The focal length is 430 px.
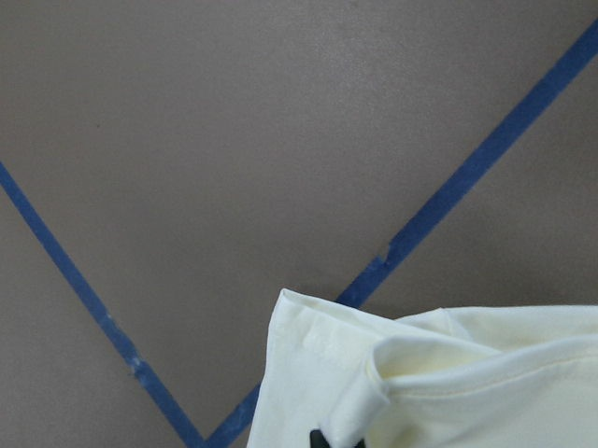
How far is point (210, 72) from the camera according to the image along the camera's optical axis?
0.805ft

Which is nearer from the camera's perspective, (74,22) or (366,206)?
(366,206)

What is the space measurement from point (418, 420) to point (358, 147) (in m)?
0.122

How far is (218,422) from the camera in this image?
21.3 centimetres

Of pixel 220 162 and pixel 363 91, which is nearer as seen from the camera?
pixel 363 91

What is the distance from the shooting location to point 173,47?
258mm

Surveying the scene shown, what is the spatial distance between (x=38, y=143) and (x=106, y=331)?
0.449ft

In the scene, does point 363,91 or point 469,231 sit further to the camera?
point 363,91

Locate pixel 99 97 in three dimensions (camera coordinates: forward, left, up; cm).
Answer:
(27.2, 12.6, 7.9)

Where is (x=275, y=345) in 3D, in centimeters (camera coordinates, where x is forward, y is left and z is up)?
(20.2, 1.2, -5.8)

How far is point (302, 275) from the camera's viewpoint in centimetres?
20.9

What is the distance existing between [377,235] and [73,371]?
0.191m

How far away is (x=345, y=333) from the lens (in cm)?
18.8

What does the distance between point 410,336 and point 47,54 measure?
29.7cm

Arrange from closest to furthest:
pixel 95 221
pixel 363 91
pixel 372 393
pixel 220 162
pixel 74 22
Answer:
pixel 372 393 → pixel 363 91 → pixel 220 162 → pixel 95 221 → pixel 74 22

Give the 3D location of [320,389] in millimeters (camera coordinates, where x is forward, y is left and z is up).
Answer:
(187, -9, -72)

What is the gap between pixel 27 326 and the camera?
0.266m

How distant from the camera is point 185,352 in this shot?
8.86 inches

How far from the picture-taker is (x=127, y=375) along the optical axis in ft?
0.772

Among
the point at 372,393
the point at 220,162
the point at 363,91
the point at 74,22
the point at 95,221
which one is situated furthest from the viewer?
the point at 74,22

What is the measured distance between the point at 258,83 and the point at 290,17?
3.9 centimetres

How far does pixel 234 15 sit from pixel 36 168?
0.534ft

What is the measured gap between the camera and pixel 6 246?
0.282m
